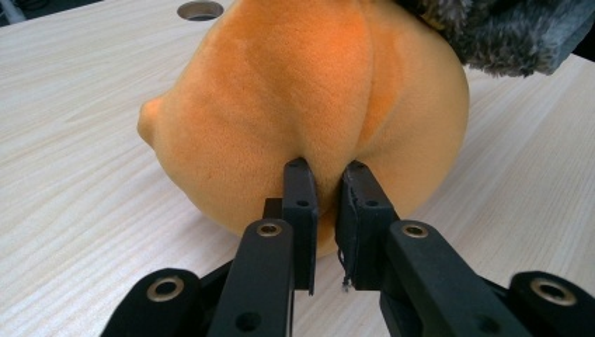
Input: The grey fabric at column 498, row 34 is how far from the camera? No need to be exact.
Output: 11 cm
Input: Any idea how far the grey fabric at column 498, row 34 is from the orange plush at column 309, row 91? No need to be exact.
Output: 7 cm
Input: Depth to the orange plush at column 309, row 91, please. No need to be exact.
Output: 10 cm
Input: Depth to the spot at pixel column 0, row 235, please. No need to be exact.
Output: 16 cm
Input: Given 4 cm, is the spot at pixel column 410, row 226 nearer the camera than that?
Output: No
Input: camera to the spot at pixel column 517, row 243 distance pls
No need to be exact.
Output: 18 cm
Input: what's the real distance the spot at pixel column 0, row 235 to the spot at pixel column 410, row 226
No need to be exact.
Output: 21 cm
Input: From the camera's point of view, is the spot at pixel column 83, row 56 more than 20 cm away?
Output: Yes
